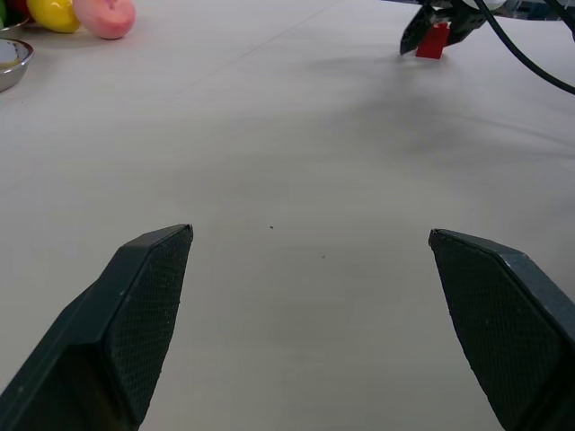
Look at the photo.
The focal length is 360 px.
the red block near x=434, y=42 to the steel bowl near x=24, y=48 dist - 461 mm
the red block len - 41 mm
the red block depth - 418 mm
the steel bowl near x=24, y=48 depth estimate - 377 mm
